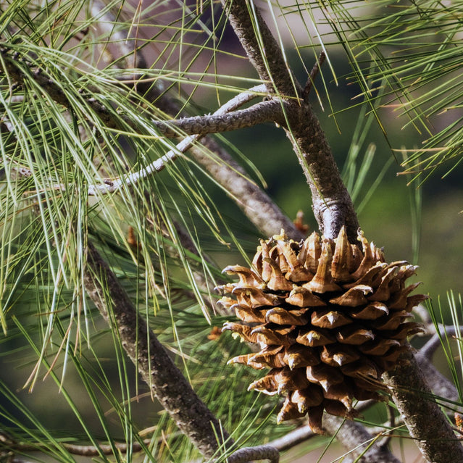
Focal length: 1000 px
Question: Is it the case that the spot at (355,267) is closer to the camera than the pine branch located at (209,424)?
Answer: Yep.

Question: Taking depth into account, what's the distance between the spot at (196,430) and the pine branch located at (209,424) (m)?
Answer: It's about 0.015 metres.

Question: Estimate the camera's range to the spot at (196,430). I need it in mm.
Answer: I'd say 930 millimetres.

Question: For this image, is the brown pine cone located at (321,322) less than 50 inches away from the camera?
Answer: Yep.

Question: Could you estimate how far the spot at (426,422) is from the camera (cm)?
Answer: Maybe 79.8 centimetres.

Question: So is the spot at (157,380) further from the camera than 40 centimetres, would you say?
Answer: Yep.

